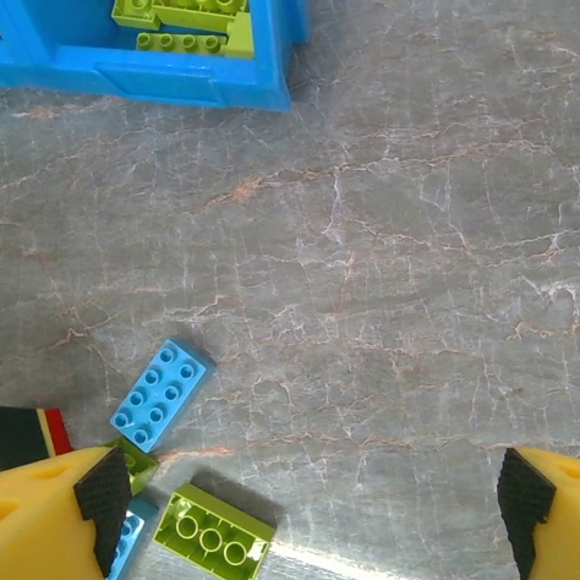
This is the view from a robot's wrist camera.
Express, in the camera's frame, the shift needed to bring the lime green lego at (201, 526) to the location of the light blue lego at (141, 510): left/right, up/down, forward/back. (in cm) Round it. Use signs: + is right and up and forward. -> -4, 0, 1
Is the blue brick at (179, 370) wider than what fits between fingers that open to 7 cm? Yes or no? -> no
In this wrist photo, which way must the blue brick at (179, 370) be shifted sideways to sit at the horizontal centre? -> right
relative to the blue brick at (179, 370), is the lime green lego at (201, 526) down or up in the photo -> down
